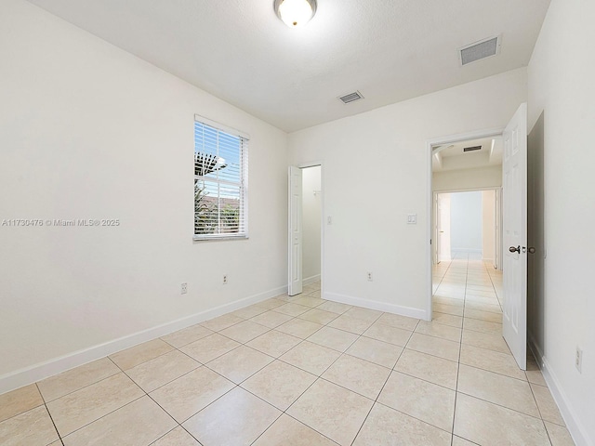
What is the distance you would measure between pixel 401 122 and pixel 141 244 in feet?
10.8

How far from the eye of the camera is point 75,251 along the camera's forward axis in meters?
2.01

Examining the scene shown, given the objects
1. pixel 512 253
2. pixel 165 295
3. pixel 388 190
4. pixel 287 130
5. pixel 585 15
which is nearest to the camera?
pixel 585 15

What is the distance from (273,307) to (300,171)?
86.7 inches

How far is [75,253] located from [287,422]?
6.69 feet

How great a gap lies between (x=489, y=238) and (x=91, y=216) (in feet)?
29.9

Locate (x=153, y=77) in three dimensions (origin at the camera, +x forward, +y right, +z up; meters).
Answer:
(2.52, -1.45, 1.47)

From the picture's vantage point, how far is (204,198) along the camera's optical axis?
308cm

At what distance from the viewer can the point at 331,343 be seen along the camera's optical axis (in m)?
2.41

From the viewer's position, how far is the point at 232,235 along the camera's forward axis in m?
3.37

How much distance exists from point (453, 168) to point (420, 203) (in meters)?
4.32

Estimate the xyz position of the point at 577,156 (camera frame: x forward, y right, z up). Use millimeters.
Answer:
(1334, 1500, 356)

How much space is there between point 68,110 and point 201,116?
1251 mm

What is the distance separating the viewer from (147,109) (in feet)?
8.12

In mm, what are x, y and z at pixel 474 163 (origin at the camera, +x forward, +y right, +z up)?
(5992, 4258, 1419)

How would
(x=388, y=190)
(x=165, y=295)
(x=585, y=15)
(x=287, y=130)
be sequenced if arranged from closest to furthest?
(x=585, y=15) < (x=165, y=295) < (x=388, y=190) < (x=287, y=130)

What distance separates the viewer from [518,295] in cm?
200

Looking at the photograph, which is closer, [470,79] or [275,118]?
[470,79]

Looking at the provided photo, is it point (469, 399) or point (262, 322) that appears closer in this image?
point (469, 399)

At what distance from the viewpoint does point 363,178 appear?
3.48 meters

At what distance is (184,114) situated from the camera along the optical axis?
2.80m

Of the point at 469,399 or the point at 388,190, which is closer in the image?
the point at 469,399

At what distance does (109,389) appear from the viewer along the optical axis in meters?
1.73
